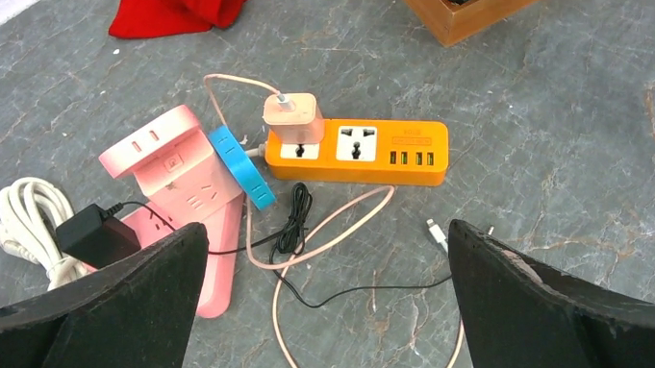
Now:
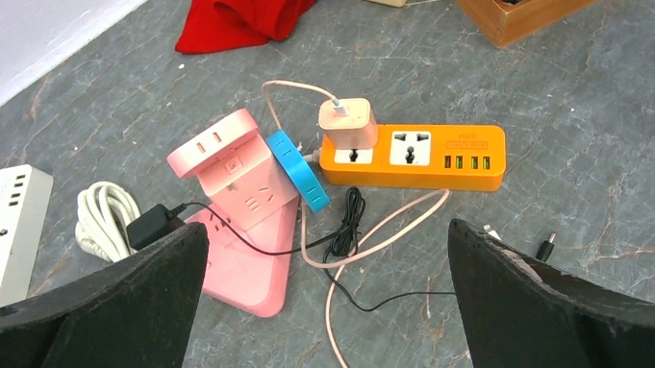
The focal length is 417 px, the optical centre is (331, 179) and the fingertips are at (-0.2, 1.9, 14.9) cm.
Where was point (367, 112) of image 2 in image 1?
[314, 108]
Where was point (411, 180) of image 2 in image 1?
[357, 175]
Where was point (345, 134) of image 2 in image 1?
[291, 129]
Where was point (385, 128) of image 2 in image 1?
[331, 123]
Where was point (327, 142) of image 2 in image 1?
[273, 137]
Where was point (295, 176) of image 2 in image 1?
[239, 174]
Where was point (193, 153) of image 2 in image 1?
[129, 153]
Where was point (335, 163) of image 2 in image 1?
[281, 158]
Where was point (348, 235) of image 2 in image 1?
[295, 232]
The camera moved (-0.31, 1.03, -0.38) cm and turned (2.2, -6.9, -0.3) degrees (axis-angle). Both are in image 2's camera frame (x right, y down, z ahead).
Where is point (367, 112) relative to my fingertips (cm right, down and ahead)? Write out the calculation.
In image 1: (314, 108)
Lens distortion: small
Corrected for the turn = (314, 108) rotated by (-2.2, 6.9, 0.3) degrees = (365, 124)
Disparity in y = 124 − 112 = 12 px
Pixels from centre = 124 − 179 = -55 px
Depth = (focal length × move down − pixels from centre × move ahead) ÷ disparity = (417 × 1.03 − (-55) × (-0.38)) ÷ 12 = (429.51 − 20.9) ÷ 12 = 408.61 ÷ 12 = 34.1 cm
Right of the camera = (x − centre x) × depth ÷ focal length = (367 − 331) × 34.1 ÷ 417 = 2.9 cm
Down from the camera = (y − centre y) × depth ÷ focal length = (112 − 179) × 34.1 ÷ 417 = -5.5 cm
From the fingertips = (right, down, depth) − fingertips = (2.9, -5.5, 34.1) − (-0.2, 1.9, 14.9) = (3.1, -7.4, 19.2) cm
Would closing now pinch that exact spot? no
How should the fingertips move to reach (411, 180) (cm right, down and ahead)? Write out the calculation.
In image 1: (357, 175)
Lens distortion: small, but the point shifts too little to triangulate reliably
Estimated depth ≈ 36.4 cm
Right of the camera = (x − centre x) × depth ÷ focal length = (411 − 331) × 36.4 ÷ 417 = 7.0 cm
Down from the camera = (y − centre y) × depth ÷ focal length = (180 − 179) × 36.4 ÷ 417 = 0.1 cm
From the fingertips = (right, down, depth) − fingertips = (7.0, 0.1, 36.4) − (-0.2, 1.9, 14.9) = (7.2, -1.8, 21.5) cm
Would closing now pinch that exact spot? no
